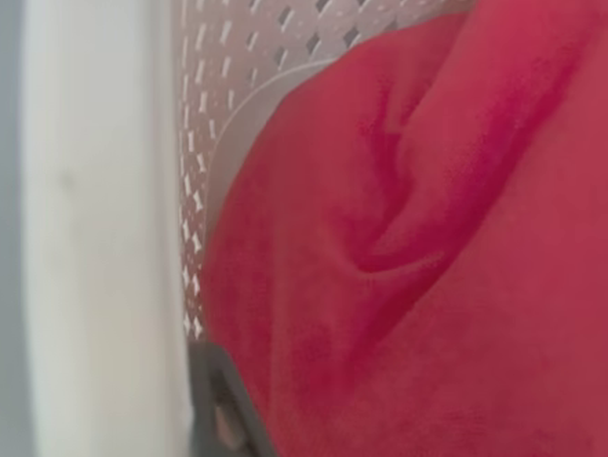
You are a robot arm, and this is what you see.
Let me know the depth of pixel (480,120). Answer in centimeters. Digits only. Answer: 16
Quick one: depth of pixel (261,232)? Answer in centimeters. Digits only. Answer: 17
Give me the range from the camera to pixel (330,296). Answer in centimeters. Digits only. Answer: 16
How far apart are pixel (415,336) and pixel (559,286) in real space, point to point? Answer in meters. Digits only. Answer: 0.03
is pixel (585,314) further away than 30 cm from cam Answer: No.
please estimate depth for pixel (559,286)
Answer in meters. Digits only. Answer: 0.15
